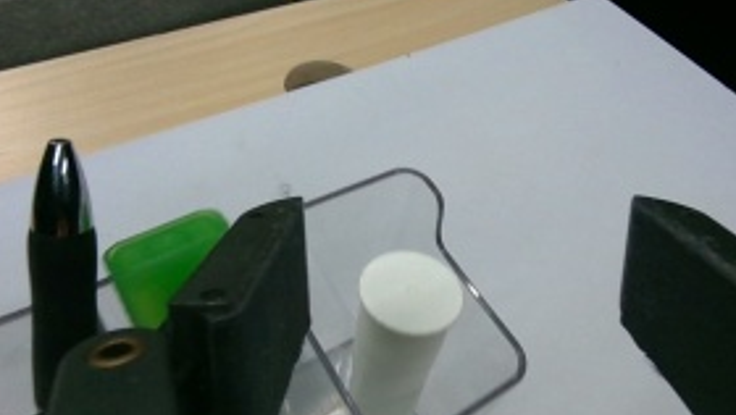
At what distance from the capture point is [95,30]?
1.411 m

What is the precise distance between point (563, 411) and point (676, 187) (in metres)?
0.167

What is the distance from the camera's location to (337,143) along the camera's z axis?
11.92 inches

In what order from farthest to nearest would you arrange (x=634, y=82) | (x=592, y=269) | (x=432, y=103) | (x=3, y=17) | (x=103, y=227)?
(x=3, y=17) > (x=634, y=82) > (x=432, y=103) > (x=592, y=269) > (x=103, y=227)

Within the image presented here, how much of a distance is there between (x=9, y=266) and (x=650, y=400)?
0.267 m

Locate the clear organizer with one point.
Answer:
[482, 337]

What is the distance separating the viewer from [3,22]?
137.5 centimetres

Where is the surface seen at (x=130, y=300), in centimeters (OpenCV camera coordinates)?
(-4.5, 1.8, 11.2)

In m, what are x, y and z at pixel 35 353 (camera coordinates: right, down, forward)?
(-0.063, 0.028, 0.115)

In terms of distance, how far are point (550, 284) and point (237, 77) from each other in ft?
0.720

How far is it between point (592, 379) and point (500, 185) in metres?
0.110

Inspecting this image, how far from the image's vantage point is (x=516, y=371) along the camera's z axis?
0.461ft

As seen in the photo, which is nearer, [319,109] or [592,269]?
[592,269]

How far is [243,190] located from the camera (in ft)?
0.900

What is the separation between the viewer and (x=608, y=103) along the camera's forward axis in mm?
361

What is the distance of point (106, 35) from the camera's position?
1.404m

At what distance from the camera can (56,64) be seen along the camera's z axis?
1.107 ft

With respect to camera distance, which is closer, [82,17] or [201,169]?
[201,169]
